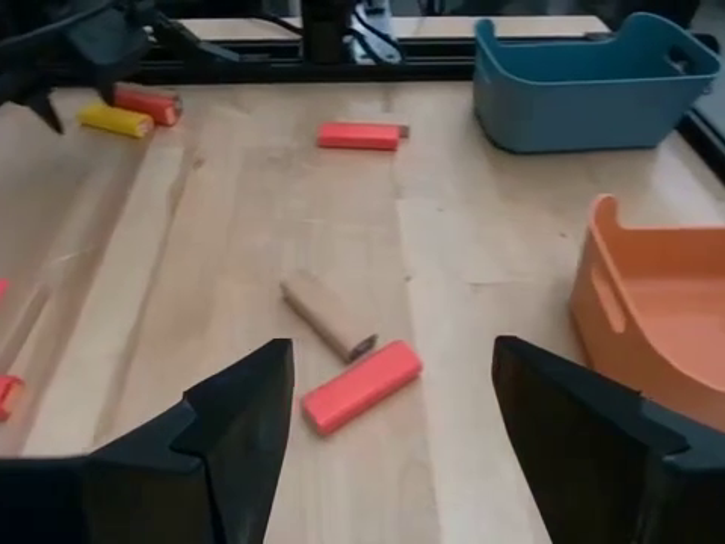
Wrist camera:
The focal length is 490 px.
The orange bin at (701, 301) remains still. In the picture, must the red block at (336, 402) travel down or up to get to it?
up
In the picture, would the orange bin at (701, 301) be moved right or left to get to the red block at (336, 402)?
left
